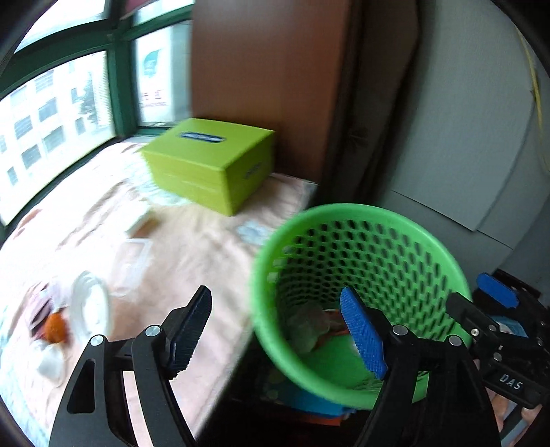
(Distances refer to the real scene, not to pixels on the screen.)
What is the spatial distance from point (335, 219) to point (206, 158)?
0.202 m

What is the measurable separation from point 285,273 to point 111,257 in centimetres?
26.0

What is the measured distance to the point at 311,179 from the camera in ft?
1.303

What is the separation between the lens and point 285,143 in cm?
36.7

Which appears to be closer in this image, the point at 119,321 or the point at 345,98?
the point at 119,321

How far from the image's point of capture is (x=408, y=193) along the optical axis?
21.11 inches

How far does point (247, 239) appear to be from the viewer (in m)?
0.286

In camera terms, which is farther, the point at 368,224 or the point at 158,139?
the point at 158,139

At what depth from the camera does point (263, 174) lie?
36.4 centimetres

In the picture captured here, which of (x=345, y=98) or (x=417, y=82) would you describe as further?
(x=417, y=82)

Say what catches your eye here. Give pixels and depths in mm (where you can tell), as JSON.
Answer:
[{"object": "white tissue", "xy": [52, 361]}, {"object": "clear plastic cup", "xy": [91, 303]}, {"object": "clear tray", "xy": [134, 261]}, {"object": "pink bedspread", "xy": [206, 248], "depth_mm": 270}, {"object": "basket", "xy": [364, 213], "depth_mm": 293}, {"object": "orange scrap", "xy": [55, 328]}]

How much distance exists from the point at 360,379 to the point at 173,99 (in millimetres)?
1163

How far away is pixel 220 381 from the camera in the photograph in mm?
159

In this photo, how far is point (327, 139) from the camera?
1.094 feet

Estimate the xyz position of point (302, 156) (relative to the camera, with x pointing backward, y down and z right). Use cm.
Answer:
(-37.2, -14.3, 5.2)

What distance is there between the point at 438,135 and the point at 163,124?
891 mm

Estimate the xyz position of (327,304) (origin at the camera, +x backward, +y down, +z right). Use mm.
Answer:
(-417, 147, 111)

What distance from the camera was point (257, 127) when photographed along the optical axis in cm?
36.2
